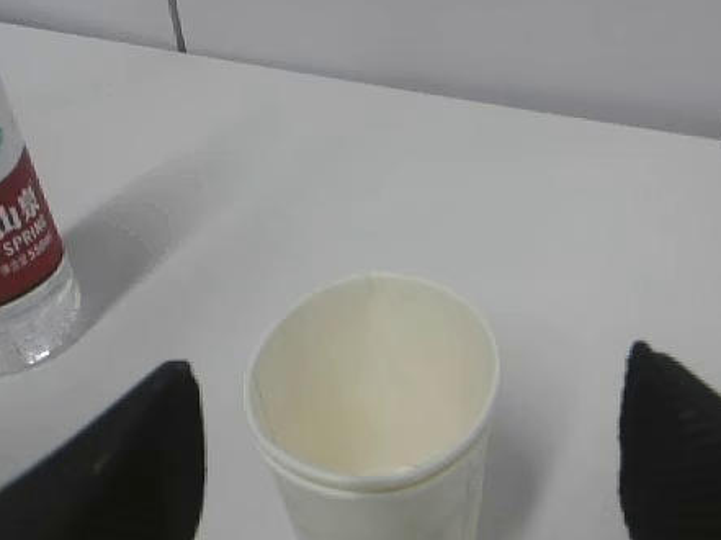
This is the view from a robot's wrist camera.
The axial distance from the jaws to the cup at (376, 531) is 0.051 meters.
